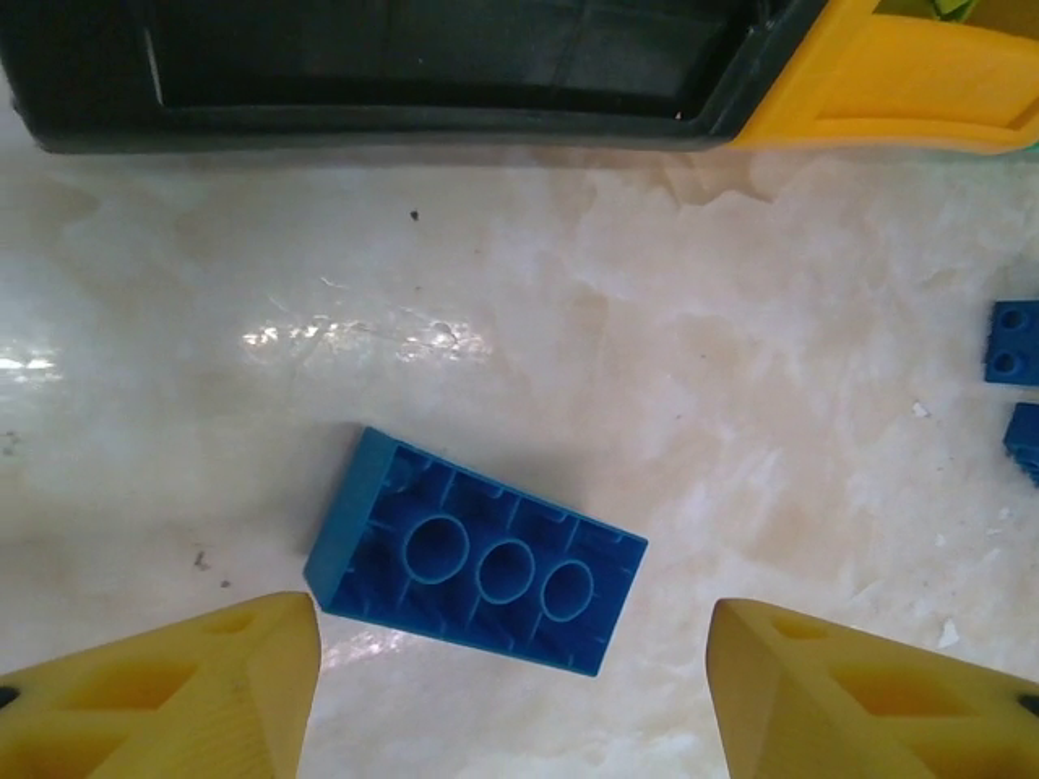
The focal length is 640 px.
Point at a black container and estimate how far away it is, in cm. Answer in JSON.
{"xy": [109, 73], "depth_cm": 7.4}
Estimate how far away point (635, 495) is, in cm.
16.8
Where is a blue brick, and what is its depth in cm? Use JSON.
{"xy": [434, 550], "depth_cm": 12.1}
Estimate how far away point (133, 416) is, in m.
0.112
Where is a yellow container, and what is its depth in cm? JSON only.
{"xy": [906, 77], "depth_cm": 13.9}
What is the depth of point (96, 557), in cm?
11.1
